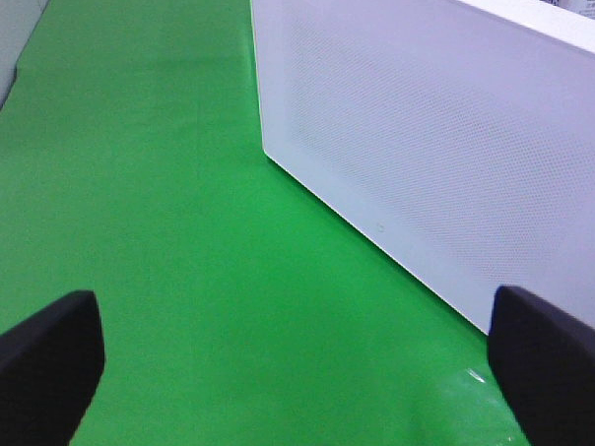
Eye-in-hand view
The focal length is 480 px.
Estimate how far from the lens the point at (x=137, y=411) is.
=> 377 millimeters or so.
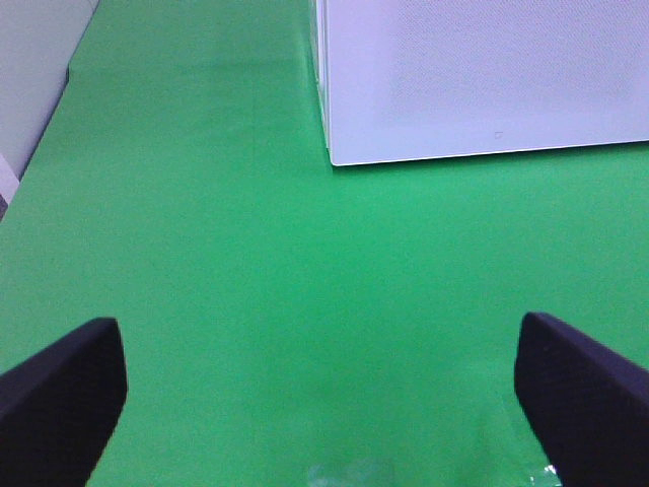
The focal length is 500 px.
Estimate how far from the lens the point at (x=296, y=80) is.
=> 665 millimeters or so.
